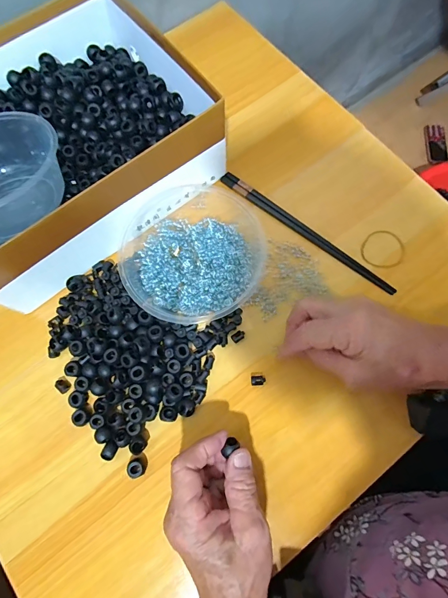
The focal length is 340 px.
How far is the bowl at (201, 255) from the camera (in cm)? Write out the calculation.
Opposite edges: (118, 256), (267, 256)
True size ~ 15.9 cm
Apparent size = 267 - 118 = 149 px
Depth = focal length * true size / apparent size = 340 * 15.9 / 149 = 36.3 cm
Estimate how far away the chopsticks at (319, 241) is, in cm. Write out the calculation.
Opposite edges: (223, 176), (394, 294)
True size ~ 24.0 cm
Apparent size = sqrt((394 - 223)**2 + (294 - 176)**2) = 208 px
Depth = focal length * true size / apparent size = 340 * 24.0 / 208 = 39.2 cm
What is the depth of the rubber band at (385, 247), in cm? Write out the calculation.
Opposite edges: (359, 249), (405, 249)
True size ~ 5.2 cm
Apparent size = 405 - 359 = 46 px
Depth = focal length * true size / apparent size = 340 * 5.2 / 46 = 38.4 cm
